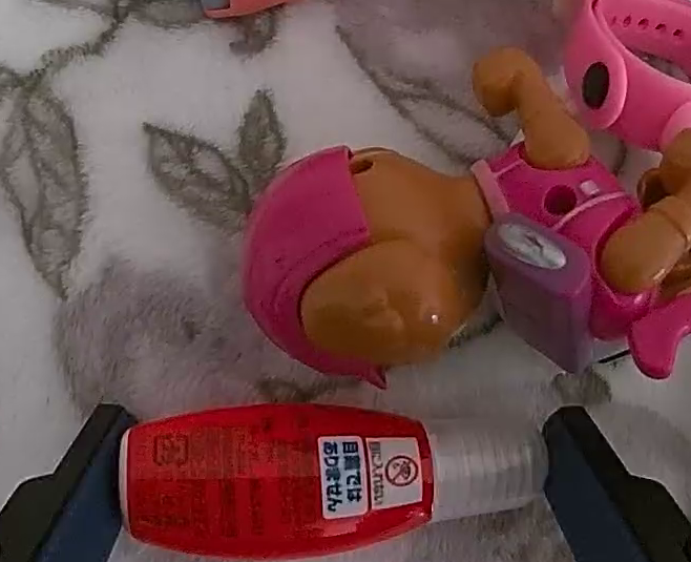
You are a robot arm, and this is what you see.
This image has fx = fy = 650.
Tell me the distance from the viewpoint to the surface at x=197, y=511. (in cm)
9.2 cm
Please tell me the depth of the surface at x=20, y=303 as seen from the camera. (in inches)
4.7 in
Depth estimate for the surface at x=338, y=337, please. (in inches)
3.6 in
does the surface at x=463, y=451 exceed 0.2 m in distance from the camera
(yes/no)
no
